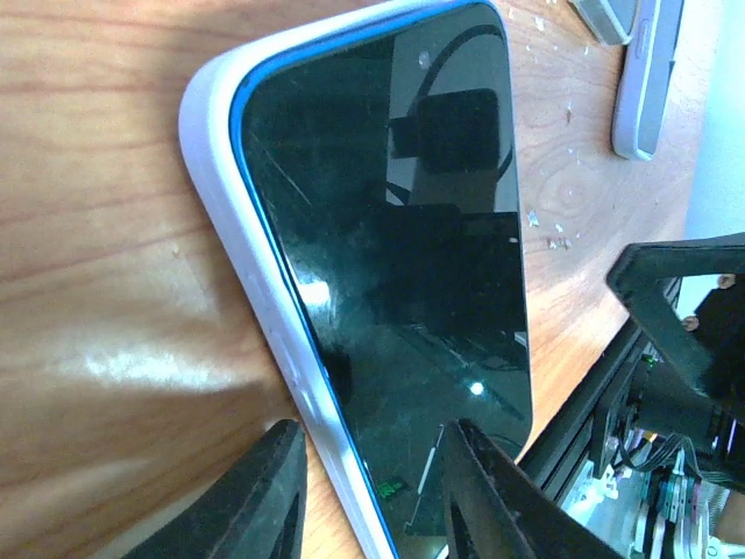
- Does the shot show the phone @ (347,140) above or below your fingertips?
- The phone @ (347,140) appears above the fingertips in the shot.
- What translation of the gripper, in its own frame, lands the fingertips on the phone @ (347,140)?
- Expressed in the hand's own frame, the displacement to the phone @ (347,140) is 0.5 cm to the left, 6.0 cm up and 1.2 cm forward.
